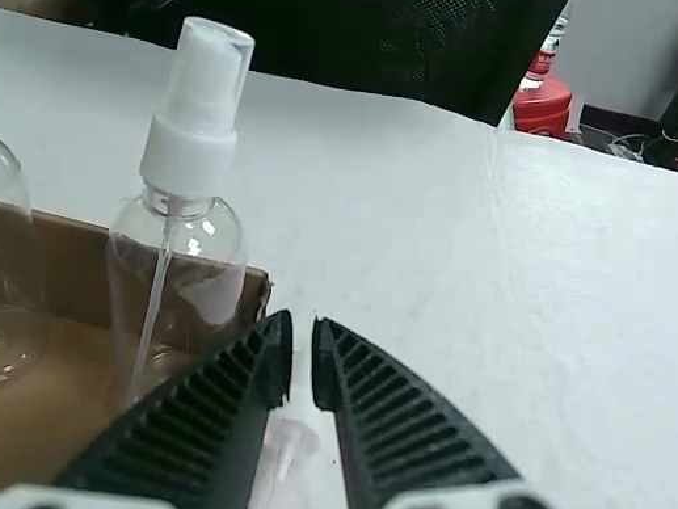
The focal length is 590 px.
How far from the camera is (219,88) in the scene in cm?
13.6

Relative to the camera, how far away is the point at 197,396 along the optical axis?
104 millimetres

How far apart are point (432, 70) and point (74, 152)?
337mm

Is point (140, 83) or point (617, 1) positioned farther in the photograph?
point (617, 1)

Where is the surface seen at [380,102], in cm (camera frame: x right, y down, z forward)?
(3.1, -11.3, 43.9)

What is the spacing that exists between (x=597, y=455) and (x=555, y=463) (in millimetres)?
21

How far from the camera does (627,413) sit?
0.273 meters

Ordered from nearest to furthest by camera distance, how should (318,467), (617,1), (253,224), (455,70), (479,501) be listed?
1. (479,501)
2. (318,467)
3. (253,224)
4. (455,70)
5. (617,1)

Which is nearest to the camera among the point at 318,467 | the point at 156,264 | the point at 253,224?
the point at 156,264

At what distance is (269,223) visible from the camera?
1.049 ft

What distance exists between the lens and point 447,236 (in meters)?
0.341

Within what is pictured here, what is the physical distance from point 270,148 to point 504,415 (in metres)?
0.210

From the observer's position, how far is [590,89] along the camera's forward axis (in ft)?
6.405

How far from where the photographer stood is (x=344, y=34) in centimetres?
53.4

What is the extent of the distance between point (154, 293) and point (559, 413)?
18.9 centimetres

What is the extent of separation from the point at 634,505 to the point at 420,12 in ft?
1.346

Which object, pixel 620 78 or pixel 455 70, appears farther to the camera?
pixel 620 78

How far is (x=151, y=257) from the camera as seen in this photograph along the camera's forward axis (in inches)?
6.26

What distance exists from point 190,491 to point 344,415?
3.0 cm

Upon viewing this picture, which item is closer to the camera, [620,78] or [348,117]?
[348,117]

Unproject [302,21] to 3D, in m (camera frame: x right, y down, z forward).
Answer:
(-0.033, -0.212, 0.534)

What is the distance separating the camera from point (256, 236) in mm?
309

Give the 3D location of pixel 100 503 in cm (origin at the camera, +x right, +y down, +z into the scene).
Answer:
(-3.0, 3.1, 7.4)
